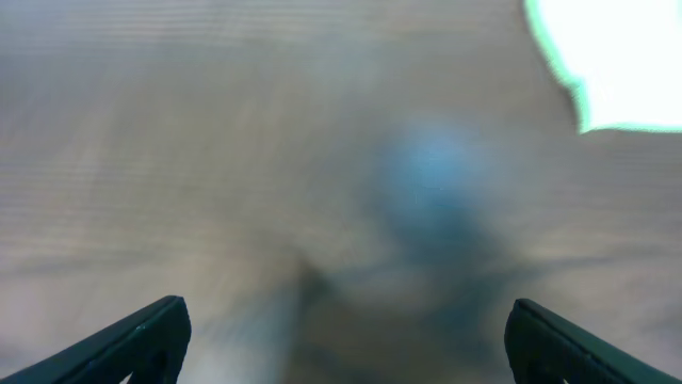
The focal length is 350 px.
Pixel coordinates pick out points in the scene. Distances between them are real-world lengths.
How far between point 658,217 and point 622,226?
0.070ft

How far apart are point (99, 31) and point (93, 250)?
0.214 metres

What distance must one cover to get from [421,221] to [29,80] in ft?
1.079

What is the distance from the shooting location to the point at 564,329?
74 mm

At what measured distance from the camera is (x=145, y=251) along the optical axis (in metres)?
0.202

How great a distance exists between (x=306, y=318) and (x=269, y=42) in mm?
217

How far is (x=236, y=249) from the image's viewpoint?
0.199 meters

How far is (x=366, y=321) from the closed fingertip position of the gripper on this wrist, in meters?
0.088

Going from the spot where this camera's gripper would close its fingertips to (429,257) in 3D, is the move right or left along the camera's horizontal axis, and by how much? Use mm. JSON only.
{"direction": "right", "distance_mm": 48}

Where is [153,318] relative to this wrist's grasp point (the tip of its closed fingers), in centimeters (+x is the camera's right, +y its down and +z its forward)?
(-4.4, -0.4, -1.4)

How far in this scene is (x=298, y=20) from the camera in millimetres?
290

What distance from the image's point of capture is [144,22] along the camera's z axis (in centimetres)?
30.5

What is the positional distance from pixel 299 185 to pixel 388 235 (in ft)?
0.206

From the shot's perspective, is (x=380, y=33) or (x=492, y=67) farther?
(x=380, y=33)

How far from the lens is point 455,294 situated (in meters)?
0.179

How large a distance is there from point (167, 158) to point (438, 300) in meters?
0.193

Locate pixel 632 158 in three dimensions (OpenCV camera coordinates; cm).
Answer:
(17.6, -2.1, 20.8)

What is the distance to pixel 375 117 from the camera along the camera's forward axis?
0.236 metres

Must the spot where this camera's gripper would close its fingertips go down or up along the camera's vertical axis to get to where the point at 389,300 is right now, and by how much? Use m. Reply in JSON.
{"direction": "down", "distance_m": 0.022}

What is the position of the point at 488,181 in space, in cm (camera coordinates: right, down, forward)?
(8.7, -0.6, 20.8)

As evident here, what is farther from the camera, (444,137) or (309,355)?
(444,137)

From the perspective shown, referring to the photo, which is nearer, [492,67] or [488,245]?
[488,245]

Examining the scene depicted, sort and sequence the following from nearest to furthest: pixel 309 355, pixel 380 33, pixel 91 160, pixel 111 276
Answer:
pixel 309 355, pixel 111 276, pixel 91 160, pixel 380 33

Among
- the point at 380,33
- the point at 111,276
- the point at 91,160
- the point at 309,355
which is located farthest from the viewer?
the point at 380,33

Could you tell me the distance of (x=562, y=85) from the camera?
0.239 m

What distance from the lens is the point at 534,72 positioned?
0.807 feet

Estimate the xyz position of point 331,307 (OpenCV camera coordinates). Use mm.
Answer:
(-6, 60, 180)
